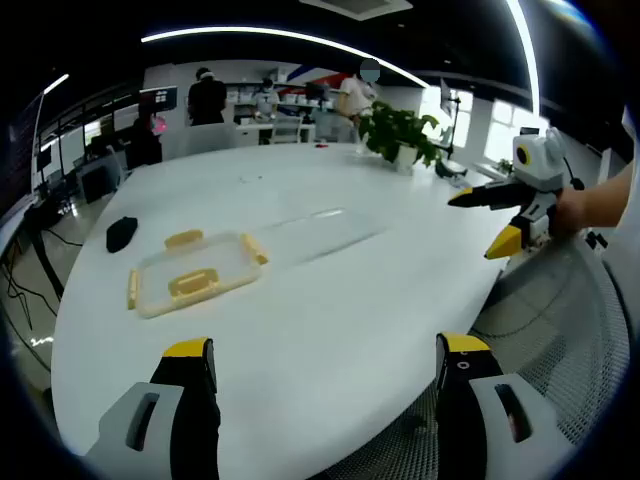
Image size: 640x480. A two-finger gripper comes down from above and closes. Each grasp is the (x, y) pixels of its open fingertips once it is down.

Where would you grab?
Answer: [[161, 257], [212, 239]]

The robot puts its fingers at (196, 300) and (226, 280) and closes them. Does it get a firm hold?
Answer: No

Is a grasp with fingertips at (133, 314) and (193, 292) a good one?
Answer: No

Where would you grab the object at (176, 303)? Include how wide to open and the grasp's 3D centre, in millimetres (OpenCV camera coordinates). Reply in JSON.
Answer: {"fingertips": [[164, 299], [230, 281]], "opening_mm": 86, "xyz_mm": [-146, 57, 206]}

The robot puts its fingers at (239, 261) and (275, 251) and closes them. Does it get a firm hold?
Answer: Yes

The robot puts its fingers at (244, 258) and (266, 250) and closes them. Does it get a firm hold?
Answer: Yes

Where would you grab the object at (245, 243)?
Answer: [[239, 252], [263, 244]]

